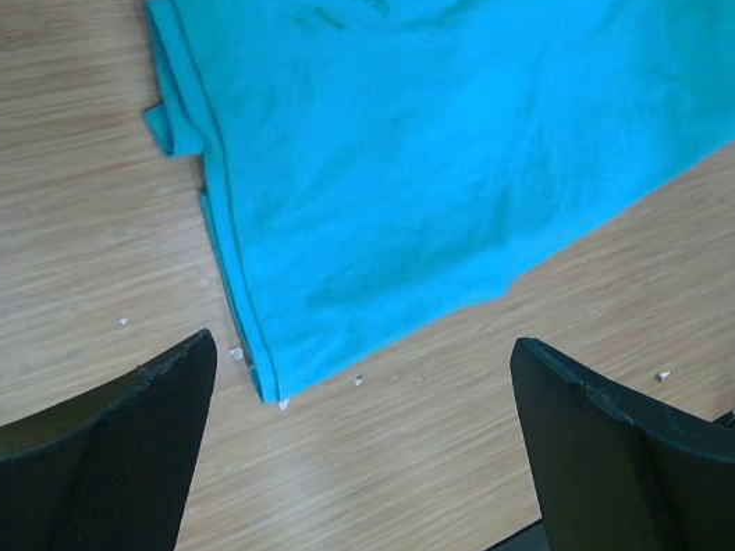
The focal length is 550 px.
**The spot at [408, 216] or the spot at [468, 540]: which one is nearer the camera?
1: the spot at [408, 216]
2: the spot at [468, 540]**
1

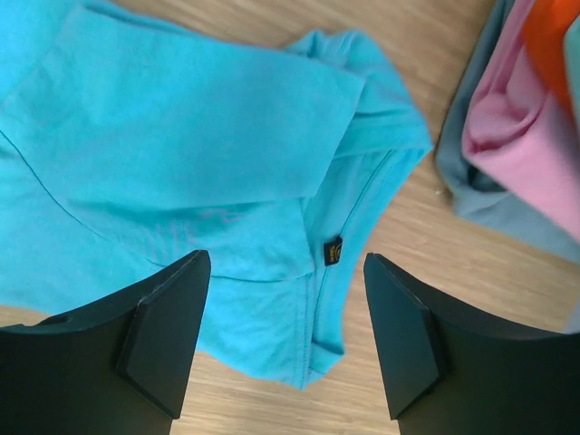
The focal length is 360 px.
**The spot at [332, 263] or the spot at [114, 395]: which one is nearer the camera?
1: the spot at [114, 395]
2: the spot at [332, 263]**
1

